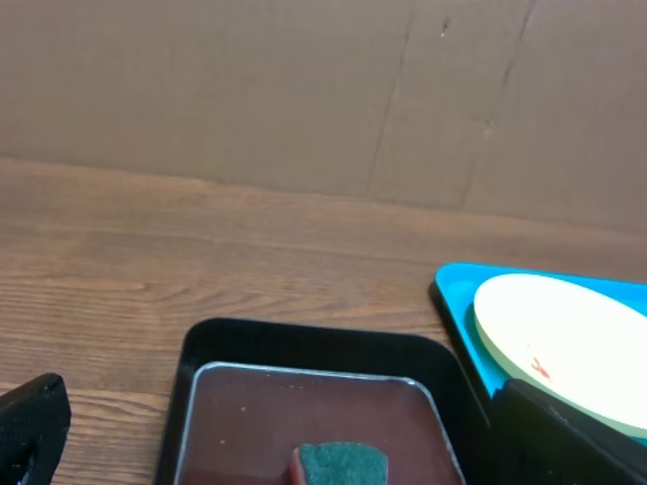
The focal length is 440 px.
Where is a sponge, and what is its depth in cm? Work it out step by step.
Position in the image: (332, 464)
Endpoints: (291, 463), (387, 463)
Size in pixels = 387 − 291 = 96 px
Physical size ≈ 5.2 cm
Depth = focal length × physical size ÷ size in pixels = 440 × 5.2 ÷ 96 = 23.8 cm
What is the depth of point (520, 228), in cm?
62.6
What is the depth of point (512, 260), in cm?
54.0
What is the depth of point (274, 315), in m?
0.38
